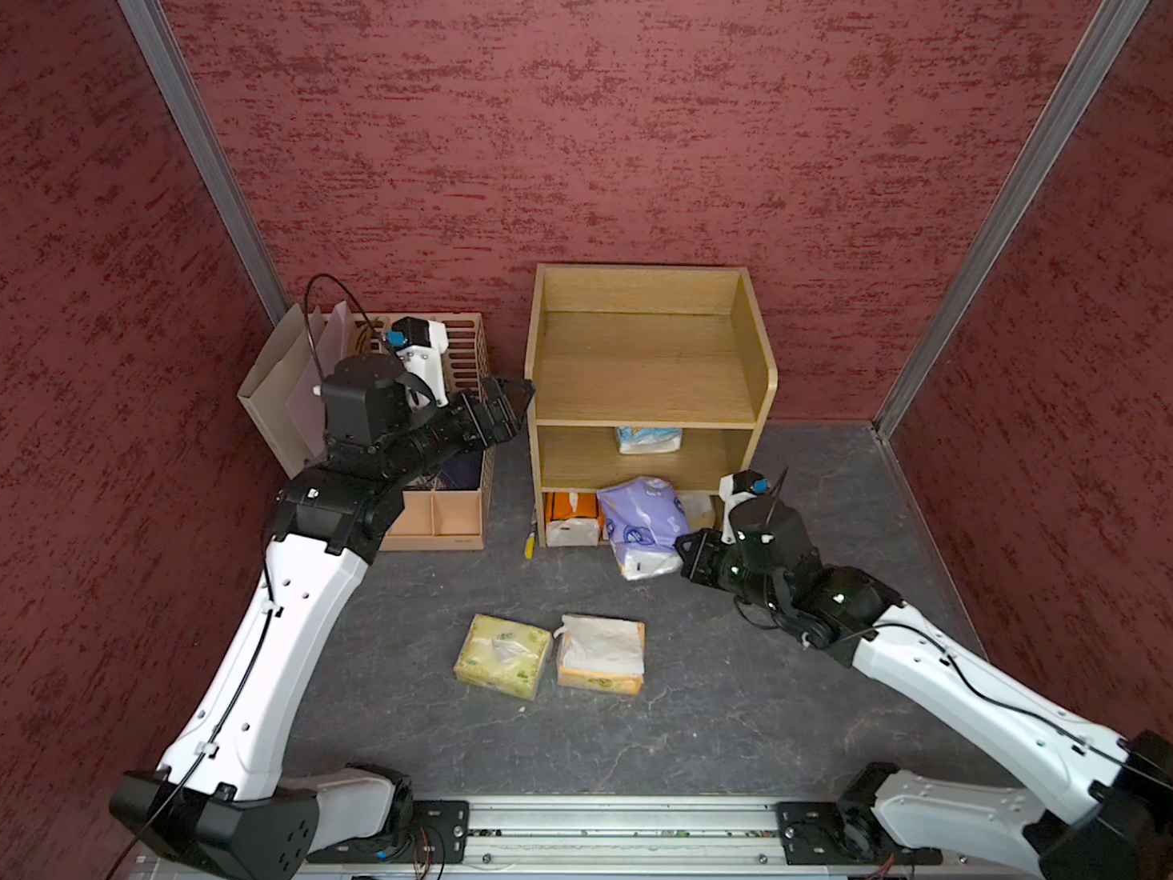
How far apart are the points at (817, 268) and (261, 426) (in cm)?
93.9
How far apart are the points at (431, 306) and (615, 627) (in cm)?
65.3
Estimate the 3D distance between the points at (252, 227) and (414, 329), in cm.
56.4
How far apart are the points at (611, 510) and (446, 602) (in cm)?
34.5
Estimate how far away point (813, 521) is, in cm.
108.4
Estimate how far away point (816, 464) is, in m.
1.170
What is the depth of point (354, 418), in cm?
47.1
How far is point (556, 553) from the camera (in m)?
1.030
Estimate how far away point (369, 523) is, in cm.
46.7
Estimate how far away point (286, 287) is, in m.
1.027
